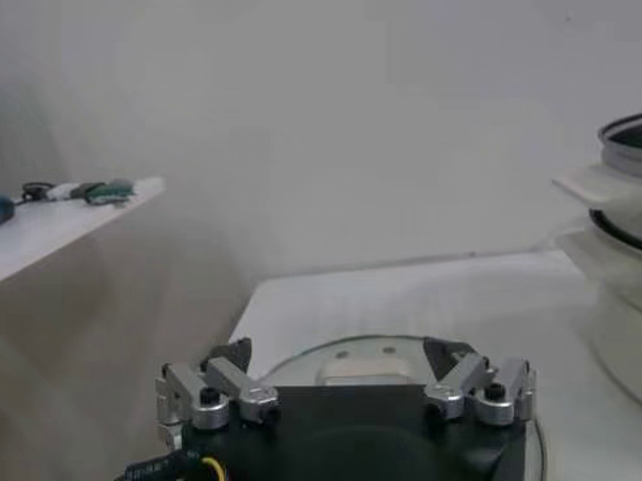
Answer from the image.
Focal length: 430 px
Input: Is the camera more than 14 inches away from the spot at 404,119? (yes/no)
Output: yes
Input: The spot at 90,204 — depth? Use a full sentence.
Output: Seen from the camera, the spot at 90,204 lies at a depth of 19.4 inches.
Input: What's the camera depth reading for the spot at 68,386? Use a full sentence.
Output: The spot at 68,386 sits 34.1 inches from the camera.
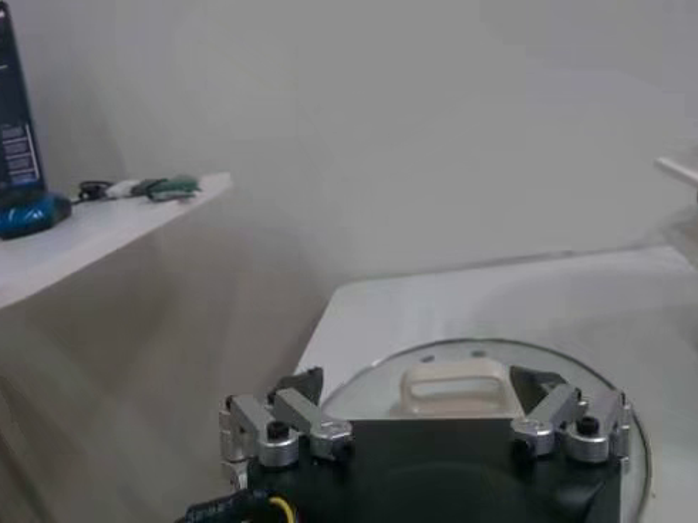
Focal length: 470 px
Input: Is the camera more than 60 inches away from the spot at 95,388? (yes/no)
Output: no
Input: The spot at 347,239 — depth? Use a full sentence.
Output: Seen from the camera, the spot at 347,239 lies at a depth of 28.6 inches.
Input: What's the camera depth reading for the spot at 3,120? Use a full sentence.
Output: The spot at 3,120 sits 25.5 inches from the camera.
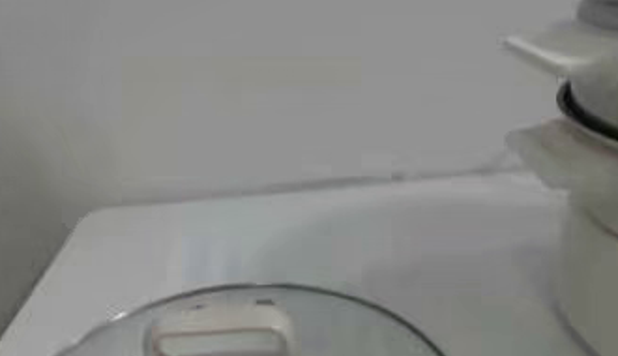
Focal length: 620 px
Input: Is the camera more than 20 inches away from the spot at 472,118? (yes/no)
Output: yes
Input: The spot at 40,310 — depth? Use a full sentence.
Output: Seen from the camera, the spot at 40,310 lies at a depth of 18.9 inches.
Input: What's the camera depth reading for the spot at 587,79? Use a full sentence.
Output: The spot at 587,79 sits 12.2 inches from the camera.
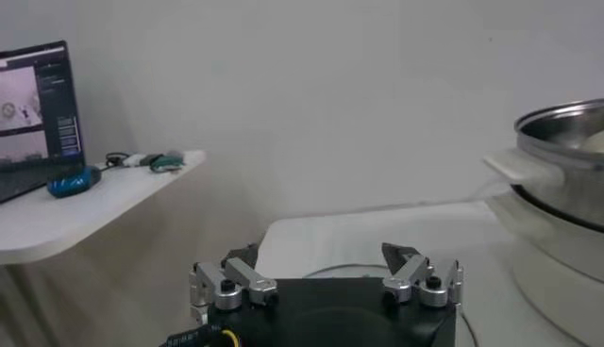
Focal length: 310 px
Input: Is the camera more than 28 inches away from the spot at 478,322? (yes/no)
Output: no
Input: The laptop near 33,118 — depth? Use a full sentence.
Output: Seen from the camera, the laptop near 33,118 lies at a depth of 24.8 inches.
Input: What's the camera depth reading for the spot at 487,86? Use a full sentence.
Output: The spot at 487,86 sits 23.6 inches from the camera.
